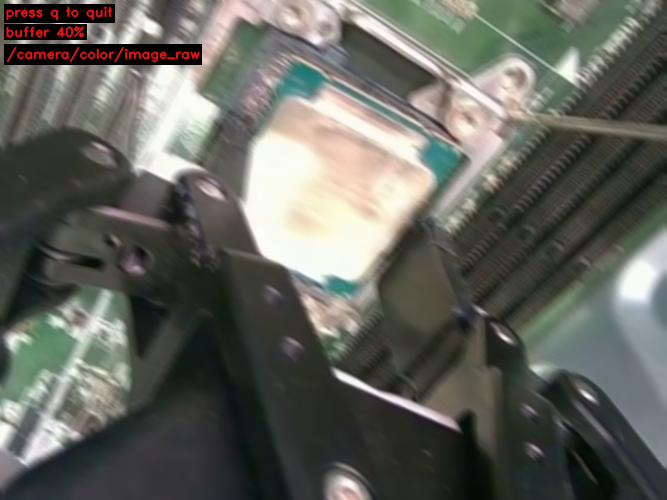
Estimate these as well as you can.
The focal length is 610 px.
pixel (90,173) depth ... 97mm
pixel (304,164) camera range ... 145mm
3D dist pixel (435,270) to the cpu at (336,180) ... 32mm
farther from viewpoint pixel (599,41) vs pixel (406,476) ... pixel (599,41)
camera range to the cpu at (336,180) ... 147mm
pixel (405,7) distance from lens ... 131mm
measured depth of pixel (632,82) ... 142mm
